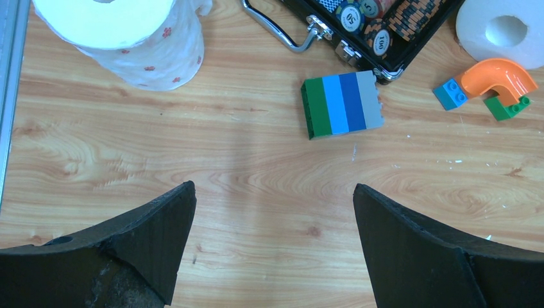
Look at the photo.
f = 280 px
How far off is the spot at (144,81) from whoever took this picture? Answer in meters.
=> 0.281
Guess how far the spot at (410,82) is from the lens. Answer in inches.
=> 13.4
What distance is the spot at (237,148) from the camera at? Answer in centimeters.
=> 32.0
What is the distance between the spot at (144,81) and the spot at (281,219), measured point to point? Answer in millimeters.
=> 208
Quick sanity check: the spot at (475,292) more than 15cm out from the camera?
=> no
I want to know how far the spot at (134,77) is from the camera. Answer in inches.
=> 10.7
